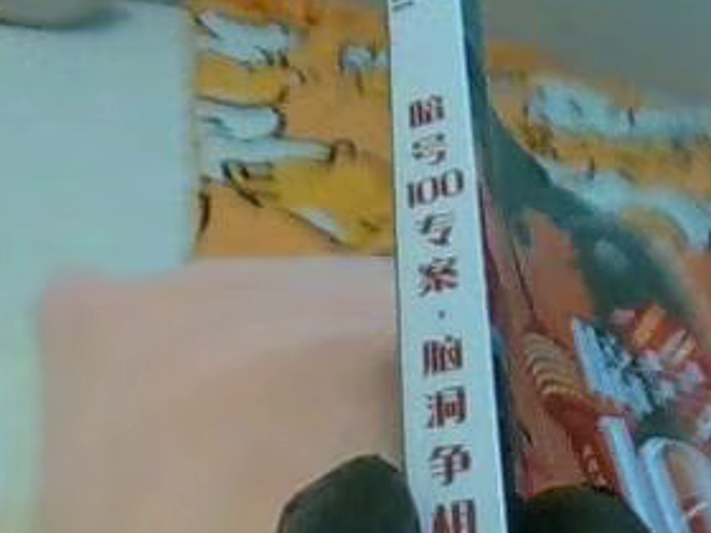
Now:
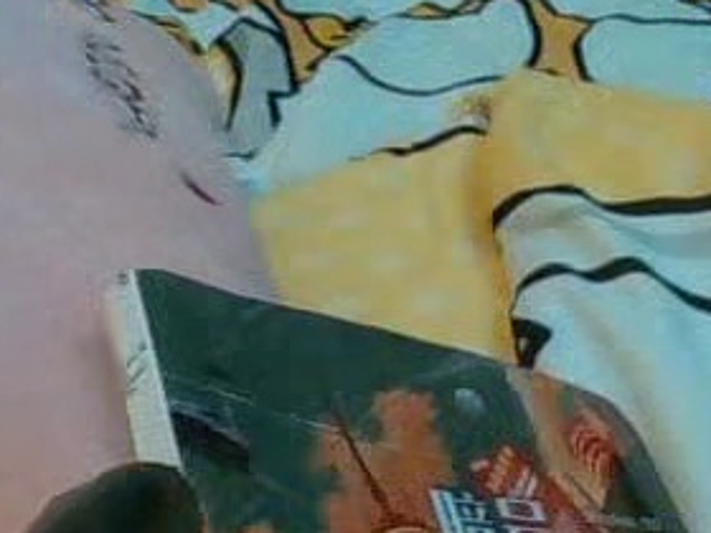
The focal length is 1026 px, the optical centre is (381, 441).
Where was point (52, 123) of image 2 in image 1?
out of view
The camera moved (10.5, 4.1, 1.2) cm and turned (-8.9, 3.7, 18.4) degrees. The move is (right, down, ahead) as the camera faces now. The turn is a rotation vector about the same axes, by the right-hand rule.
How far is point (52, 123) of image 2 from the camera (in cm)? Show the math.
Match in image 1: out of view, so can't triangulate
Depth by eye ≈ 21.6 cm
